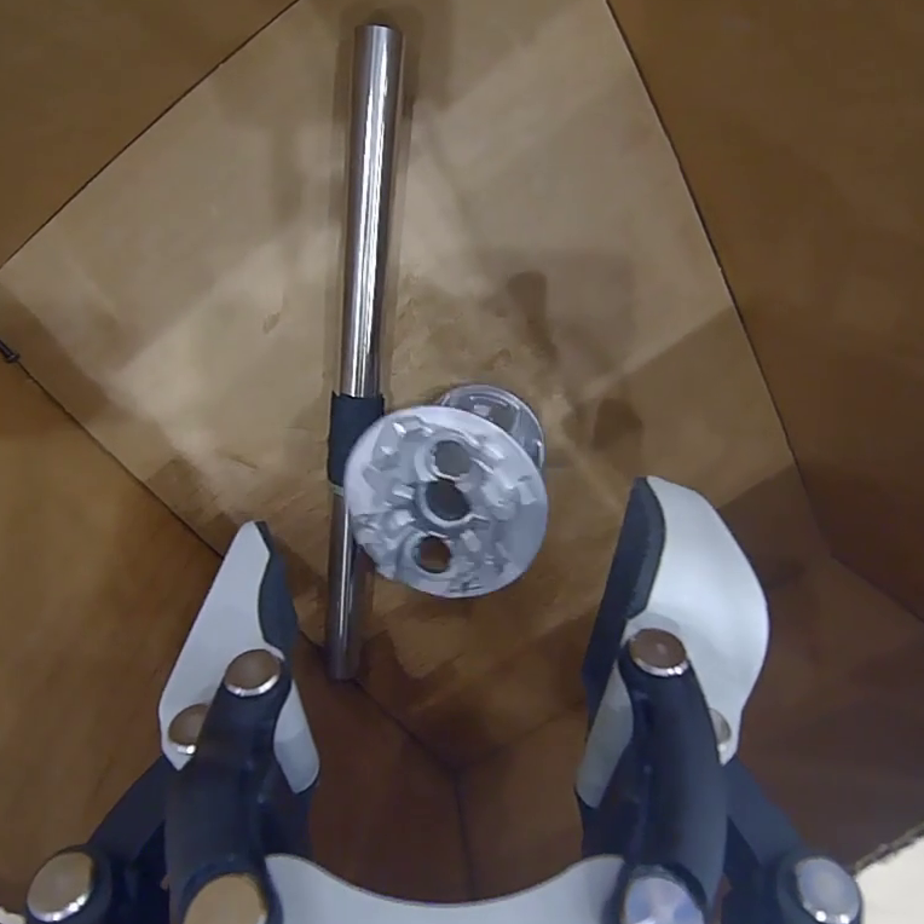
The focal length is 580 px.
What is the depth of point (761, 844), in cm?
7.3
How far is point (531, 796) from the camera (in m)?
0.253
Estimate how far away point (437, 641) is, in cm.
25.3
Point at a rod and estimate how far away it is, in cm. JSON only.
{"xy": [377, 44], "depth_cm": 14.5}
